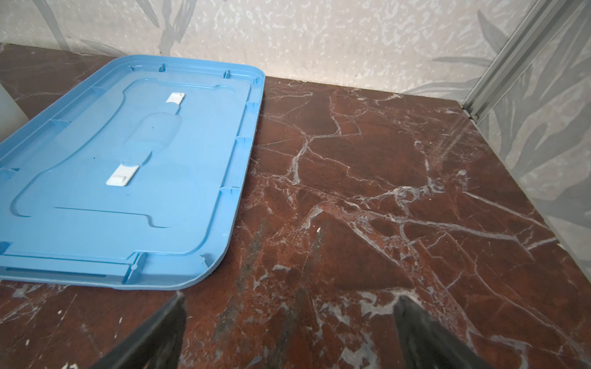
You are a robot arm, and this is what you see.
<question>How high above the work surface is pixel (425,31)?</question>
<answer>78 millimetres</answer>
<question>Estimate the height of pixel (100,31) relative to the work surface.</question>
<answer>22 millimetres</answer>
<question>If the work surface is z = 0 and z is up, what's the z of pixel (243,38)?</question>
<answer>38 millimetres</answer>
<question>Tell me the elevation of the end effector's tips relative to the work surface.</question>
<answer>71 millimetres</answer>
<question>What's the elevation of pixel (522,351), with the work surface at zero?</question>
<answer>0 millimetres</answer>
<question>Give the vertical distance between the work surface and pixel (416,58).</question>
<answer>39 millimetres</answer>
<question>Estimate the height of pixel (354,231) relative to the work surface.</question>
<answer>0 millimetres</answer>
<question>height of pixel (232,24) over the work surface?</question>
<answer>55 millimetres</answer>
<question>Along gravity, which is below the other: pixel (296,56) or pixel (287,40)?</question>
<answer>pixel (296,56)</answer>
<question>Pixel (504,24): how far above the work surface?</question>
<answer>97 millimetres</answer>
